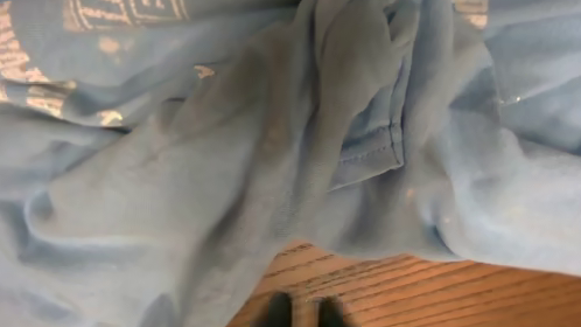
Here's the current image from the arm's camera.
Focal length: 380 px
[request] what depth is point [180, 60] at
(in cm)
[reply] 14.2 cm
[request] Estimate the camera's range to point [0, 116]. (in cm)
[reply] 15.0 cm
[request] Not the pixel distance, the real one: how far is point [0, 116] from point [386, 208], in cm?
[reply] 15.2 cm
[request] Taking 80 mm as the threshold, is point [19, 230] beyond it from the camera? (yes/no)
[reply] Yes
